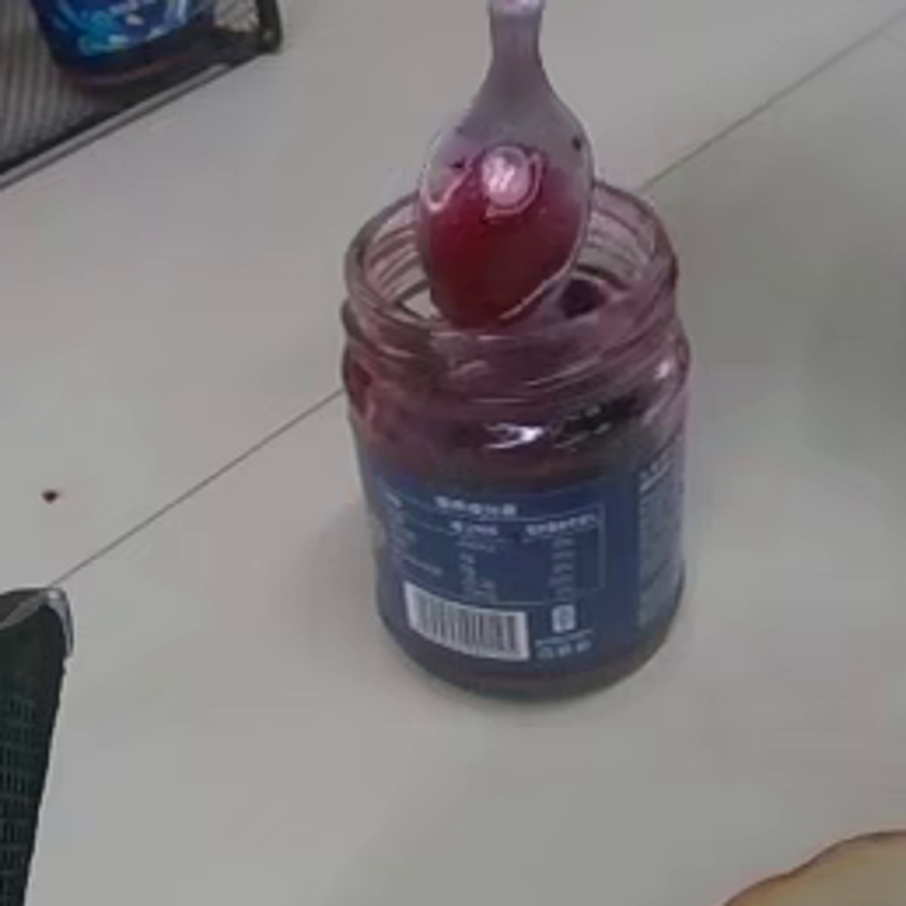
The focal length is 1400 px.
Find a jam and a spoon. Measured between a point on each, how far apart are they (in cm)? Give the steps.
Jam: pixel (519, 449), depth: about 21.4 cm
Spoon: pixel (505, 197), depth: about 20.5 cm
Difference across the image: about 3.7 cm
Depth difference = 21.4 - 20.5 = 0.9 cm
Distance = sqrt(difference across the image^2 + depth difference^2) = sqrt(3.7^2 + 0.9^2) = 3.8 cm
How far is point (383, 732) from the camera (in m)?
0.257
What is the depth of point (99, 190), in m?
0.431
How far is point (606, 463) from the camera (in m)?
0.218
